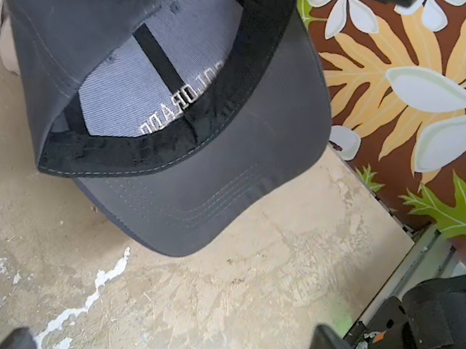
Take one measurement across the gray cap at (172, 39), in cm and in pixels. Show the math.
Real size ≈ 18.6 cm
Endpoints: (16, 52), (304, 29)
Apparent size = √((304 − 16)² + (52 − 29)²) = 289 px
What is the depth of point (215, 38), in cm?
29.0
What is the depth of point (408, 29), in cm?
60.0
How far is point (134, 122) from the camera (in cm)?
28.0
